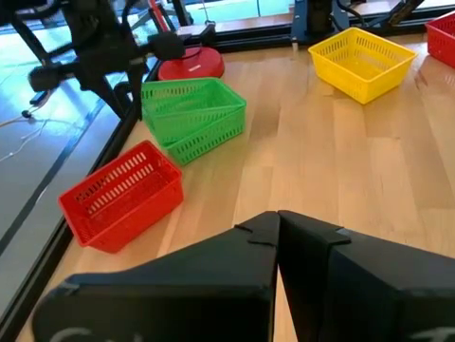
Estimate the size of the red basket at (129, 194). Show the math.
True span ≈ 15.7 cm
Edges: (74, 234), (173, 165)
Apparent span = sqrt((173 - 74)^2 + (234 - 165)^2) = 121 px
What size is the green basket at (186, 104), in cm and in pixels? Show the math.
True span ≈ 16.1 cm
Edges: (142, 114), (244, 107)
Apparent span = sqrt((244 - 142)^2 + (114 - 107)^2) = 102 px
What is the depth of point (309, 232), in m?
0.079
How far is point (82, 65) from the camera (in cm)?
36.5
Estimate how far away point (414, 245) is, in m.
0.354
